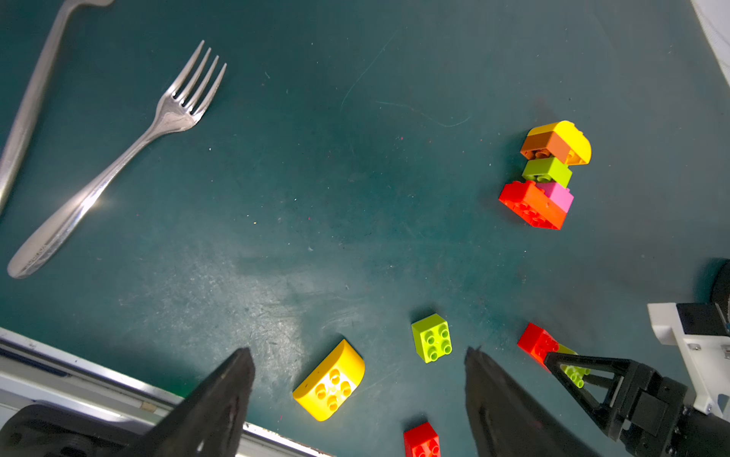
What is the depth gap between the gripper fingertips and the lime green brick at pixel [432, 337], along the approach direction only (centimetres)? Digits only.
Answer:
11
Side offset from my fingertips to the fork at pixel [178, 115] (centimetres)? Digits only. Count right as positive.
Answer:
-13
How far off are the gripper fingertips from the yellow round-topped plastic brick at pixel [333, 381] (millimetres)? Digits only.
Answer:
149
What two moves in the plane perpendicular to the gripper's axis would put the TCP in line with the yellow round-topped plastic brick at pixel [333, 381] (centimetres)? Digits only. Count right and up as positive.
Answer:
(-2, -13)
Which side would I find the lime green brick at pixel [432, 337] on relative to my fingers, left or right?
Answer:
right
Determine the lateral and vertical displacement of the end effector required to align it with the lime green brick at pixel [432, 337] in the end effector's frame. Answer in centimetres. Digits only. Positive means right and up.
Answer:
(7, -12)
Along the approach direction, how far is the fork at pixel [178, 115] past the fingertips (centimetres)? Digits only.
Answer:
14
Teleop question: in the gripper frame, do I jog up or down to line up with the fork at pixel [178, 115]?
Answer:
up
